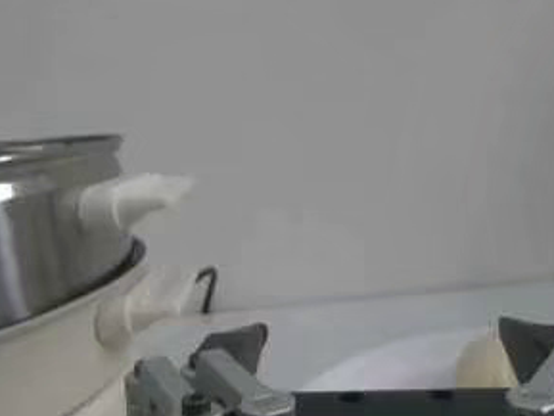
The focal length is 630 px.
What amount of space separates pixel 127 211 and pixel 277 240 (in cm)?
39.3

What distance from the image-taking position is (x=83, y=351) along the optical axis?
1.052 feet

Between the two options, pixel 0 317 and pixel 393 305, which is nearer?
pixel 0 317

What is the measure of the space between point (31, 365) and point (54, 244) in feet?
0.176

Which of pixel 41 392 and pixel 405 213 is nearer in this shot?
pixel 41 392

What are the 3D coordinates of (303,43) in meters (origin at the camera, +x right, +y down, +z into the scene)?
(0.030, -0.176, 0.677)

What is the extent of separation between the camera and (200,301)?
73.1 centimetres

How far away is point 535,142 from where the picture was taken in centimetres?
67.8

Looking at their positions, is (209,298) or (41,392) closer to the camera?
(41,392)

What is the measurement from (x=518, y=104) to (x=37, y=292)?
0.551m

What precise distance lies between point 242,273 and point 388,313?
0.173m

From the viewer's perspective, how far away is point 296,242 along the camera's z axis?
0.718 meters

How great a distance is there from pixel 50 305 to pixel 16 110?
48.7 centimetres

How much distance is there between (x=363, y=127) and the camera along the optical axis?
0.689 meters

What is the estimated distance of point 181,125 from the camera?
2.312 ft

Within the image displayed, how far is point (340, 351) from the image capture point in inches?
22.83

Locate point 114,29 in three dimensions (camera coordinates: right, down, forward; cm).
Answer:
(-16.9, -18.8, 69.4)

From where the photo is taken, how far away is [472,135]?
681mm

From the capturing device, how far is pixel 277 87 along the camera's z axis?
2.258 ft

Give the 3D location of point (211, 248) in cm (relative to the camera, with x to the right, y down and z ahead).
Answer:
(-7.0, 4.5, 72.5)

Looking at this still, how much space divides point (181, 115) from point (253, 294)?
0.214 metres
